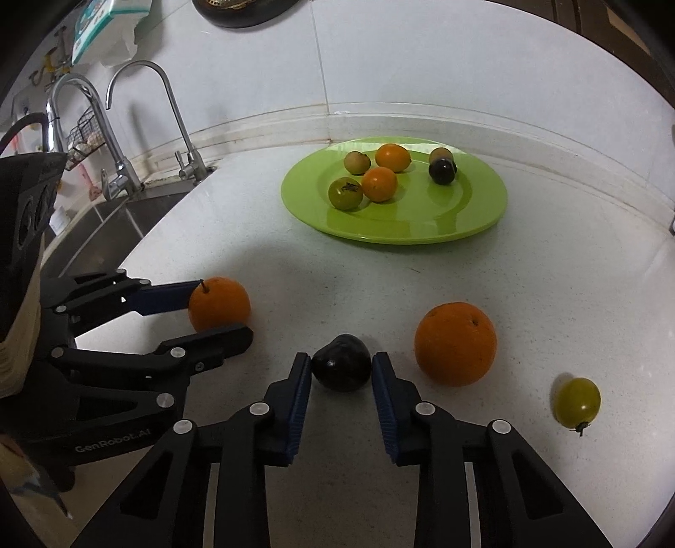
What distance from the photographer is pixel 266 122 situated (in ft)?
1.19

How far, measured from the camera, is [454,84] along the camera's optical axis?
0.24 metres

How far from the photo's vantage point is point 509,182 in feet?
0.79

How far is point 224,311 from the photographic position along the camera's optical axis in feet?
0.44

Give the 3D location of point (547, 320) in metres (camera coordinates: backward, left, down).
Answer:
(-0.131, -0.136, 0.020)

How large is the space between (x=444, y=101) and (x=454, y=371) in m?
0.35

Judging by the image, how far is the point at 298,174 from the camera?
0.817ft

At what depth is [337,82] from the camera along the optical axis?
0.945 ft

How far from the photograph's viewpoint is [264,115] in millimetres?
354

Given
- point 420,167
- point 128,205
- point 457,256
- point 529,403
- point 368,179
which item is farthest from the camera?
point 128,205

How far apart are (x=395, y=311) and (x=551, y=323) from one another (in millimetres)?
109

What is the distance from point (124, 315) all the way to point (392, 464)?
24.5cm

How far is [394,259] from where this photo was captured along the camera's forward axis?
18.0 cm

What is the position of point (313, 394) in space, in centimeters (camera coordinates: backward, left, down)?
(-12.6, 1.4, 5.4)

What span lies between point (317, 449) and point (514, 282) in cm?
16.2

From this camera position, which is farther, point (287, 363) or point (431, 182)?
point (431, 182)

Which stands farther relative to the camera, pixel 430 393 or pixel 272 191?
pixel 272 191
